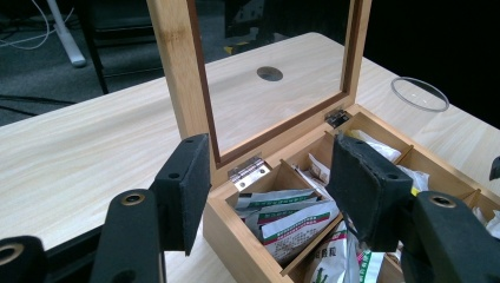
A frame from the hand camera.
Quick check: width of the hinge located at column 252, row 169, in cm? 1.7 cm
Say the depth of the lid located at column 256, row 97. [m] 0.214 m
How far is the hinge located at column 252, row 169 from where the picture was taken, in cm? 22.8 cm
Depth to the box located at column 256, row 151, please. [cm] 22.9 cm
